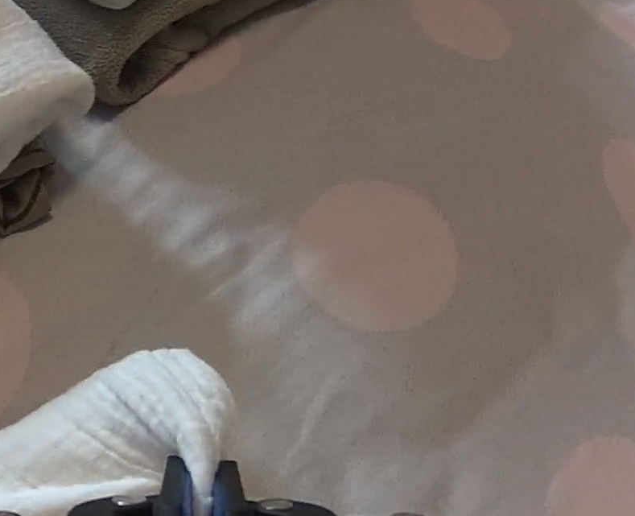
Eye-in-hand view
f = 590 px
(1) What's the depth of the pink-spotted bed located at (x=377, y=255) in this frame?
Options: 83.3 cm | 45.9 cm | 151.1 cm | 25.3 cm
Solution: 25.3 cm
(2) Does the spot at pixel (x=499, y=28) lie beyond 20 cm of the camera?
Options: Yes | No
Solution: Yes
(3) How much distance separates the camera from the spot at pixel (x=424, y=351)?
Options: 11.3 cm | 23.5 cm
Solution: 23.5 cm
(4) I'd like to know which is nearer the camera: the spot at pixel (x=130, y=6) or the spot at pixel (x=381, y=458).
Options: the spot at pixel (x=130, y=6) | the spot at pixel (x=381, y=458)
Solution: the spot at pixel (x=381, y=458)
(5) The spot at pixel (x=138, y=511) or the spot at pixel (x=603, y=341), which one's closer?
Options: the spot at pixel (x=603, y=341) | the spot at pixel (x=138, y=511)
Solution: the spot at pixel (x=138, y=511)
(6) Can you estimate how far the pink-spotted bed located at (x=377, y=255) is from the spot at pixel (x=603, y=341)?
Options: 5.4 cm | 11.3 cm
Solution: 11.3 cm
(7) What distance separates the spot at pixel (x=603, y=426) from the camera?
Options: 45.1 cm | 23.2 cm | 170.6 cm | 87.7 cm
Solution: 23.2 cm
